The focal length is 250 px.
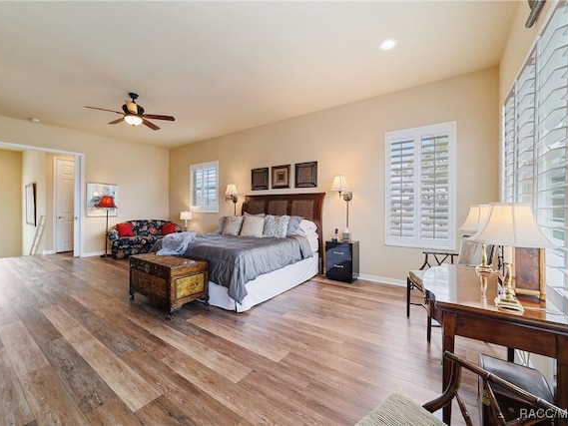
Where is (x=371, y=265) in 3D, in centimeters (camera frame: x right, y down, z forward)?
(146, 89, 429)

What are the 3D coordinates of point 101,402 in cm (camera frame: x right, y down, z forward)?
(-119, 123, 158)

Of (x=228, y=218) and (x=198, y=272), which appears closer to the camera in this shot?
(x=198, y=272)

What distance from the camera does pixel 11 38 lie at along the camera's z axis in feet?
8.55

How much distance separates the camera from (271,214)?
5.22 metres

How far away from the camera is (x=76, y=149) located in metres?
5.85

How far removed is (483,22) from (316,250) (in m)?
3.63

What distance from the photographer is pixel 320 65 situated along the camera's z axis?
328 centimetres

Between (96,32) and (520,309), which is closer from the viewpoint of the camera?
(520,309)

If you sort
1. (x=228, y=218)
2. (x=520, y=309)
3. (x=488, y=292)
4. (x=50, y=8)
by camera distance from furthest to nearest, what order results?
(x=228, y=218)
(x=50, y=8)
(x=488, y=292)
(x=520, y=309)

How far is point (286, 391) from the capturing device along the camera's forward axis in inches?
68.3

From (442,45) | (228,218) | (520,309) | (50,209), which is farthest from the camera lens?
(50,209)

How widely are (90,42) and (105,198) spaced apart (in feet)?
14.4

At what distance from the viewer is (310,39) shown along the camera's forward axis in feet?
9.03

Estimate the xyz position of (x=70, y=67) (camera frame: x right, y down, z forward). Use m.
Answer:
(-2.80, -1.90, 3.17)

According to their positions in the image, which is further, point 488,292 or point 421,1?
point 421,1

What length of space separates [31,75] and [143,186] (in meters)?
4.06

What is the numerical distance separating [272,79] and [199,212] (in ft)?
14.6

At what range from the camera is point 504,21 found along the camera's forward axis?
2585 mm

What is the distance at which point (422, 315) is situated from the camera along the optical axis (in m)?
2.95

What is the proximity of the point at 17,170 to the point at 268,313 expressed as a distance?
942cm

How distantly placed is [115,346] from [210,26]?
3.19 m

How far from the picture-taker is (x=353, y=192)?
176 inches
